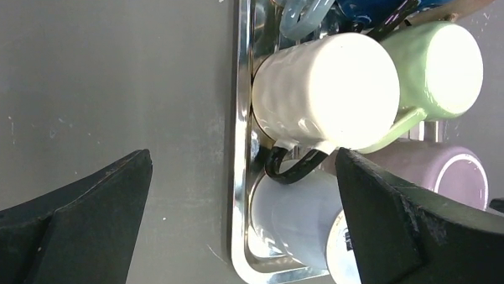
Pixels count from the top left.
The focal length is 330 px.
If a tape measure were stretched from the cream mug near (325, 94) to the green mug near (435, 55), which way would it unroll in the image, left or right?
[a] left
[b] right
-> [b] right
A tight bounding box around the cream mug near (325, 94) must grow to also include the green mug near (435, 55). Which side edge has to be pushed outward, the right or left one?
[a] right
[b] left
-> [a] right
